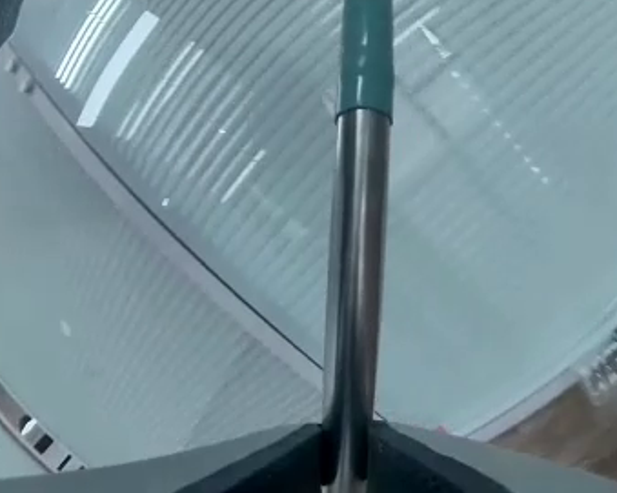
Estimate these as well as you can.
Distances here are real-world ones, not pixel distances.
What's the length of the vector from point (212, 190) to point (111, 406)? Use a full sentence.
The real-world distance between point (212, 190) and point (111, 406) is approximately 61.1 centimeters.
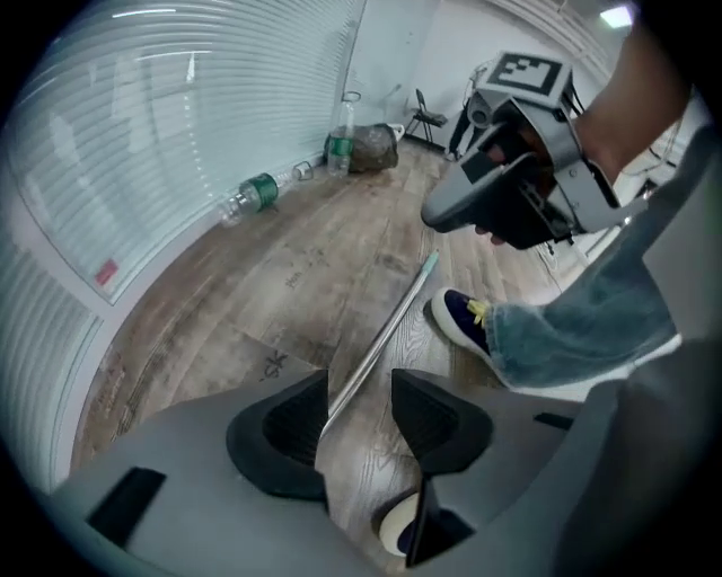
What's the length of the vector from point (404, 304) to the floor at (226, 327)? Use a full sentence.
The real-world distance between point (404, 304) and the floor at (226, 327) is approximately 31.4 centimeters.
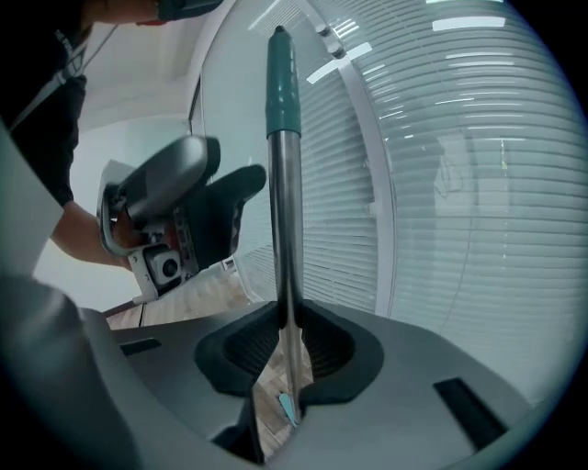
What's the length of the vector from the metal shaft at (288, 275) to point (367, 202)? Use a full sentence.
The real-world distance between the metal shaft at (288, 275) and point (367, 202) is approximately 25.4 centimeters.
